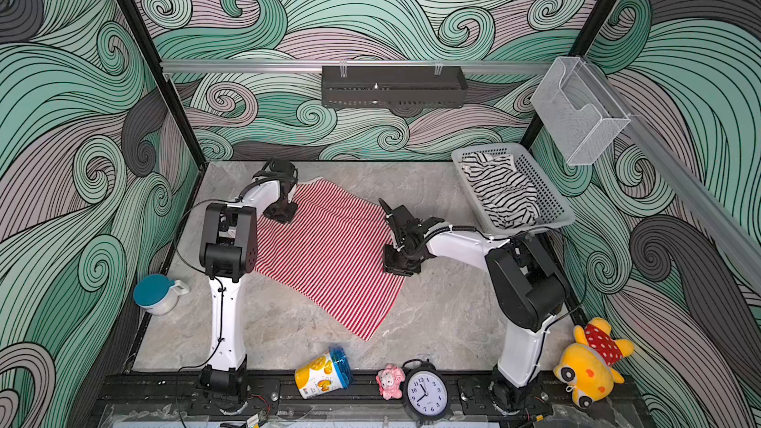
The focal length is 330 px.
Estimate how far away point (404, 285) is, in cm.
92.3
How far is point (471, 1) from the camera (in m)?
0.852
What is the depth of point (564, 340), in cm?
83.4
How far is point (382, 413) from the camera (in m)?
0.732
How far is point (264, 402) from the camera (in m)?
0.733
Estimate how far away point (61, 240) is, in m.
0.661
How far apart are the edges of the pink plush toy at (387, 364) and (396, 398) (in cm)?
6.9
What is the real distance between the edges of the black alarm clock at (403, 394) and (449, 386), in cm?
10.5
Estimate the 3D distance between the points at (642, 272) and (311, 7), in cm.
101.8
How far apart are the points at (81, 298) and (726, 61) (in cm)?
133.4
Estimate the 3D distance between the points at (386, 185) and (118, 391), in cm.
91.7
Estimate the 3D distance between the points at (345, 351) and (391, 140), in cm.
72.1
